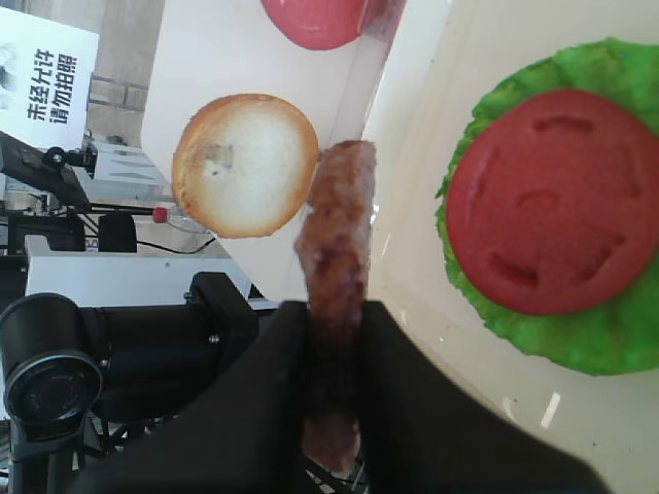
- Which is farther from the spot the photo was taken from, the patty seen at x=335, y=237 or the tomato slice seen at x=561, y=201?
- the tomato slice
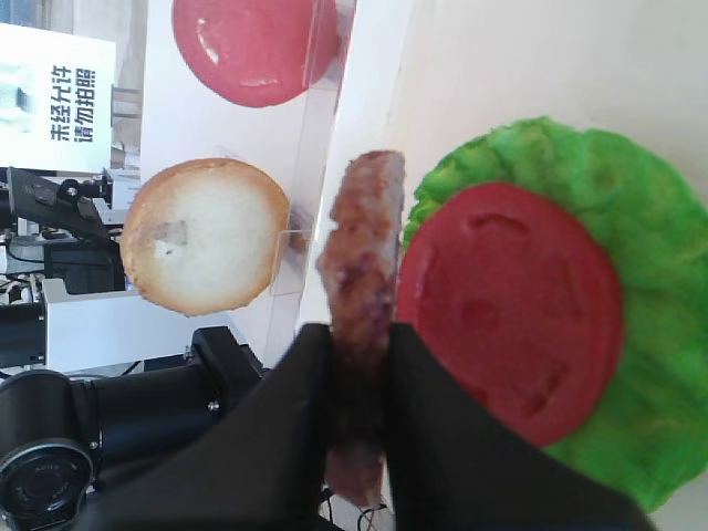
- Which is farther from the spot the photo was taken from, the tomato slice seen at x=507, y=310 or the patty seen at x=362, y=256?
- the tomato slice
